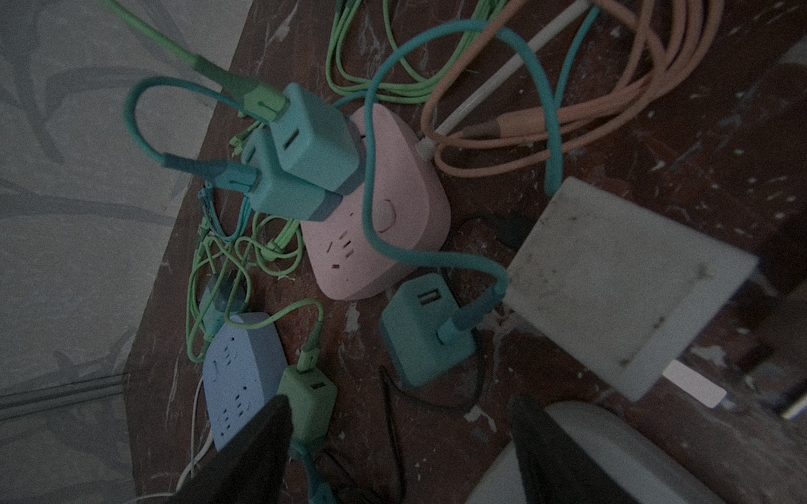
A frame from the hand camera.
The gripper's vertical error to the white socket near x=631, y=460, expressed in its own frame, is 9 millimetres down.
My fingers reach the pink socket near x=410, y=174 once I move 6 millimetres right, 54 millimetres up and 91 millimetres forward.
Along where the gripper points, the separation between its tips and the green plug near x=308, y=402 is 68 millimetres.
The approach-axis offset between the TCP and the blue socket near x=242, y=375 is 107 millimetres.
